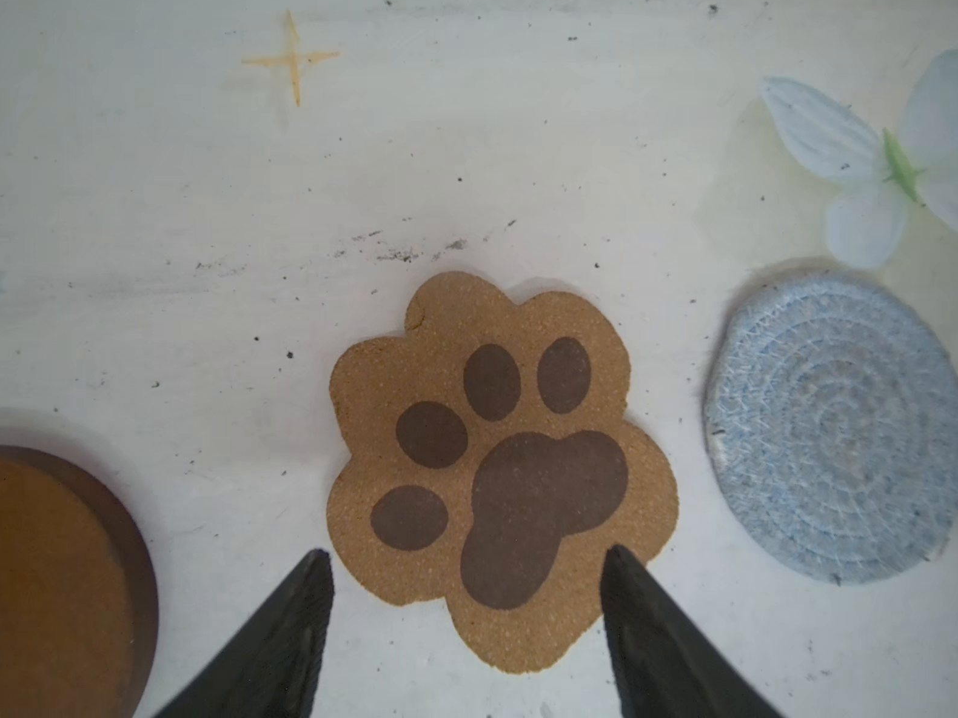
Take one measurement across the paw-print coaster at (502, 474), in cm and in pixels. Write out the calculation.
Actual span ≈ 11.8 cm
Edges: (372, 592), (614, 330)
Apparent span = √((614 - 372)² + (592 - 330)²) = 357 px
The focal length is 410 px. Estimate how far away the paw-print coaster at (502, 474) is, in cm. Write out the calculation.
Depth = focal length × actual span / apparent span = 410 × 11.8 / 357 = 13.6 cm
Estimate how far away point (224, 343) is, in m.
0.142
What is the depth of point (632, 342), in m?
0.156
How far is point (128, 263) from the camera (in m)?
0.142
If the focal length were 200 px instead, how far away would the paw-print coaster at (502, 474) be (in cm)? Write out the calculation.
Depth = focal length × actual span / apparent span = 200 × 11.8 / 357 = 6.6 cm
